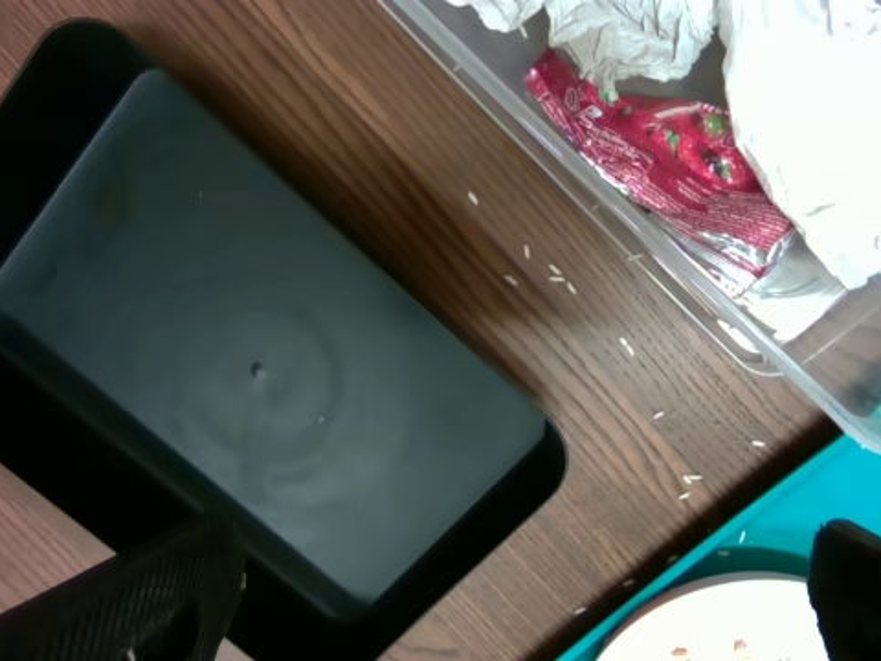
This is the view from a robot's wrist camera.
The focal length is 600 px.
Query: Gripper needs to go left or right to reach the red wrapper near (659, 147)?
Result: Right
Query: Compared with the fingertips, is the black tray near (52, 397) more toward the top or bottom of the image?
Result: Top
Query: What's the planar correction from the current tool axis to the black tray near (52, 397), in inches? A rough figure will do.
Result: Left by 9 inches; down by 4 inches
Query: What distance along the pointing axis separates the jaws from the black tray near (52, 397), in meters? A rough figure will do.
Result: 0.18 meters
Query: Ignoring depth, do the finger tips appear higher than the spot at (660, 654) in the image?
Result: Yes
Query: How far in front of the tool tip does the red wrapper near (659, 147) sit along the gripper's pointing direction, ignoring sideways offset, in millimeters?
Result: 174 millimeters
